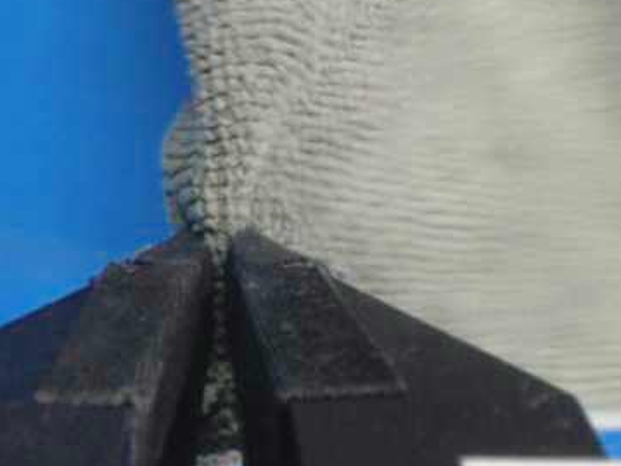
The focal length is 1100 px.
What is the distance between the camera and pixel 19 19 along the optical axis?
252 millimetres

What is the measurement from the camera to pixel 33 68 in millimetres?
252

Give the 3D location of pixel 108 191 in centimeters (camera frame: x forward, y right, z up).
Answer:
(25.2, -4.7, 1.0)

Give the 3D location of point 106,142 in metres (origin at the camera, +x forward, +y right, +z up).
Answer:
(0.252, -0.047, 0.021)

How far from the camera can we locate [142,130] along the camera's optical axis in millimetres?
253

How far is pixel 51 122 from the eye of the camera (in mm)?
252

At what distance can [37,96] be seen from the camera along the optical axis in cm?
25.2

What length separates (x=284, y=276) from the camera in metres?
0.119

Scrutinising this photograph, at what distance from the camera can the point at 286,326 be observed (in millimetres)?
103

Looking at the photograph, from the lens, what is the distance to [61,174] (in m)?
0.252

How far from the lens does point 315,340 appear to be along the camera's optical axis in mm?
98

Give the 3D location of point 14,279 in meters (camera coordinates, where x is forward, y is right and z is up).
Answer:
(0.251, -0.068, -0.011)
